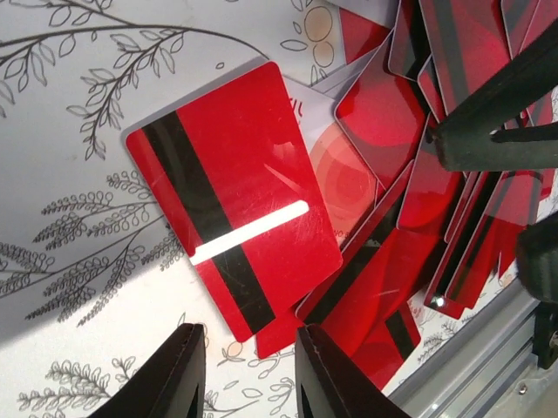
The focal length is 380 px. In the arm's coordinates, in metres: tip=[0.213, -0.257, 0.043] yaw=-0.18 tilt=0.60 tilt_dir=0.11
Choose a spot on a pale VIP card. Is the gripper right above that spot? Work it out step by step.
Pale VIP card: pixel (347, 180)
Where the gripper would land: (189, 285)
Error right in the picture ≈ 0.068 m
Error up in the picture ≈ 0.029 m
Picture right, in the arm's axes = (cos(yaw), sin(yaw)) = (cos(-0.18), sin(-0.18)) = (0.984, -0.179)
Picture up, in the arm's axes = (-sin(yaw), cos(yaw)) = (0.179, 0.984)
Move = error right × picture right + error up × picture up = 0.068 × (0.984, -0.179) + 0.029 × (0.179, 0.984) = (0.072, 0.016) m
Goal = tip + move = (0.213, -0.257) + (0.072, 0.016) = (0.285, -0.241) m
Length of the move = √(0.072² + 0.016²) = 0.074 m
Lined up (within 0.02 m)? 0.074 ≥ 0.02, so no
